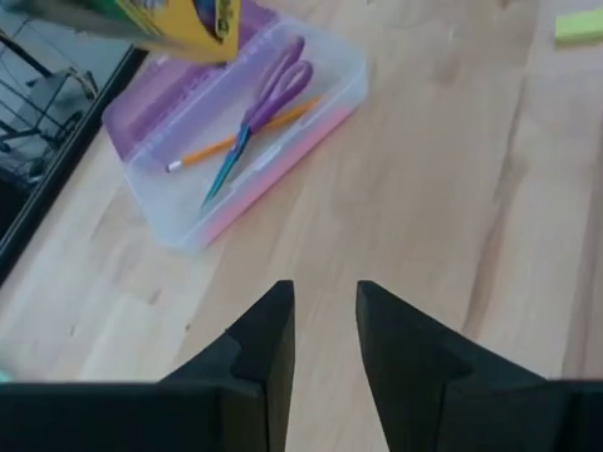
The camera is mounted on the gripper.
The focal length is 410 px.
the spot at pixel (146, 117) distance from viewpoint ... 47 centimetres
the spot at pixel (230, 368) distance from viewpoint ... 6 centimetres
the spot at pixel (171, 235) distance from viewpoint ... 35 centimetres
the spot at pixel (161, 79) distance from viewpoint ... 47 centimetres
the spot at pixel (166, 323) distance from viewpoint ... 32 centimetres
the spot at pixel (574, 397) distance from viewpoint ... 4 centimetres
